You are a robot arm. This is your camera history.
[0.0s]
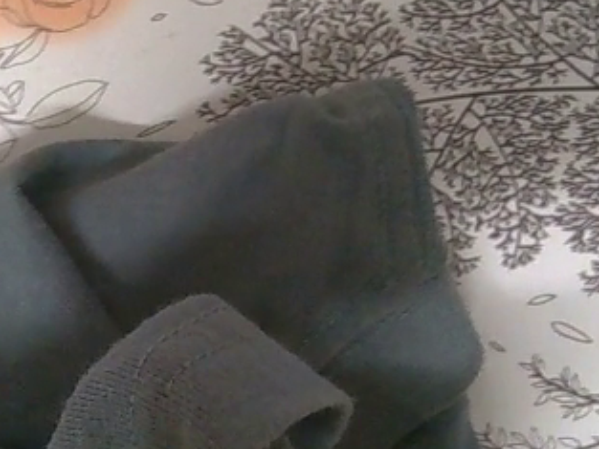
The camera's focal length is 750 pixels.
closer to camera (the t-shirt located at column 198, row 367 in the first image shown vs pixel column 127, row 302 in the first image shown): the t-shirt located at column 198, row 367 in the first image shown
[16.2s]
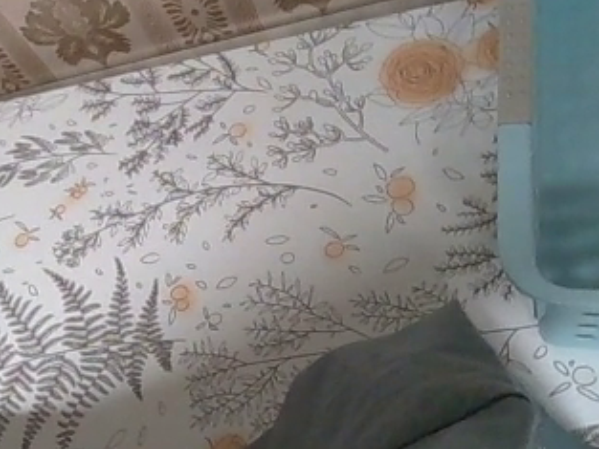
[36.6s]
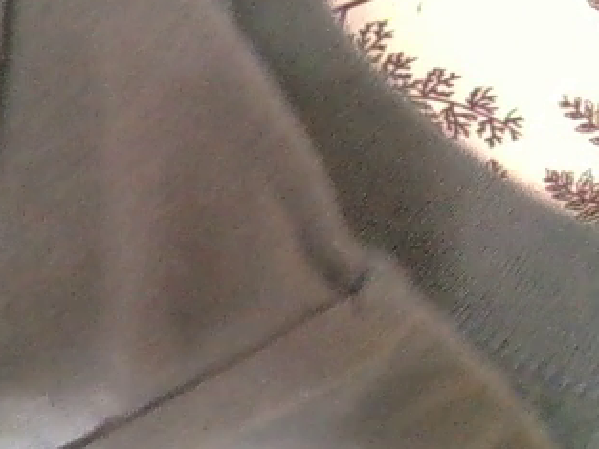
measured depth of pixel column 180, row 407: 12.4 centimetres
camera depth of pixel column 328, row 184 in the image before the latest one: 37.4 centimetres
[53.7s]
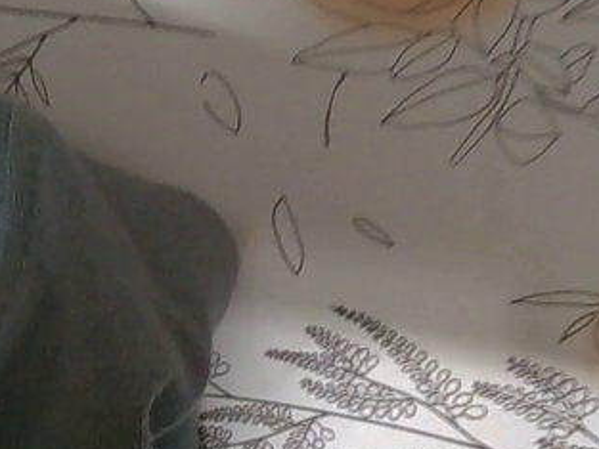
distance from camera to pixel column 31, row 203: 11.0 centimetres
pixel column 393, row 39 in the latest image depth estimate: 12.1 centimetres
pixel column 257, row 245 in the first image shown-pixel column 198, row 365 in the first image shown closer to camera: pixel column 198, row 365 in the first image shown
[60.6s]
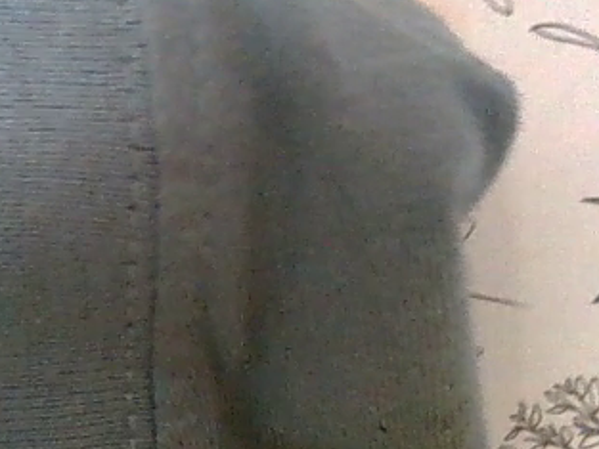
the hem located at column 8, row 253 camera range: 6.5 centimetres
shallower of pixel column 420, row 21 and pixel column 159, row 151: pixel column 159, row 151
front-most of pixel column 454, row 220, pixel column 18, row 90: pixel column 18, row 90
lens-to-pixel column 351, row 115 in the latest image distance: 8.0 centimetres
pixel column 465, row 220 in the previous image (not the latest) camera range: 12.4 centimetres
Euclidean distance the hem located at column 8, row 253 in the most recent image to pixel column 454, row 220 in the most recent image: 4.8 centimetres
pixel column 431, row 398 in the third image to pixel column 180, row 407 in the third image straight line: 4.1 centimetres
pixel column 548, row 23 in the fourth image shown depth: 12.0 centimetres
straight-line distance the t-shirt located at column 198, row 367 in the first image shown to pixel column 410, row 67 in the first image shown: 10.0 centimetres
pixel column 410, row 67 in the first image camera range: 17.5 centimetres
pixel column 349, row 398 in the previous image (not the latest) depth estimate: 12.7 centimetres
